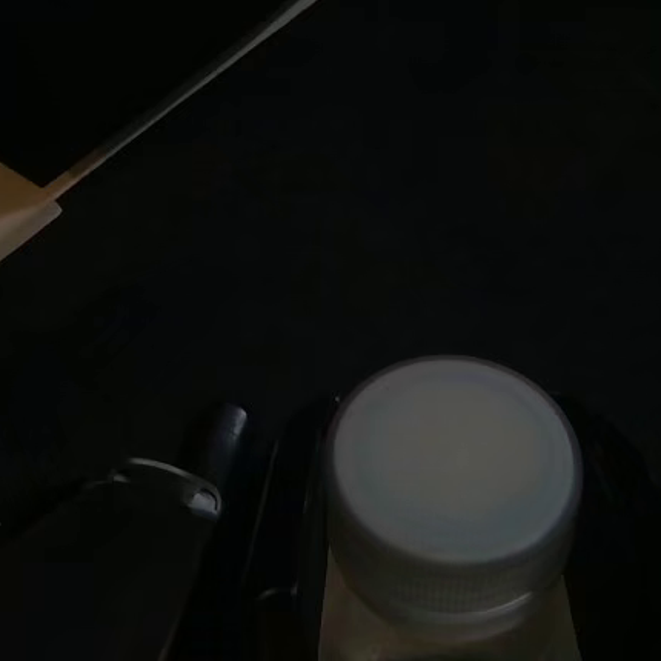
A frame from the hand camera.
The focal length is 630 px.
(1) What would you say the width of the white cap is, in metres? Just the number.
Solution: 0.030
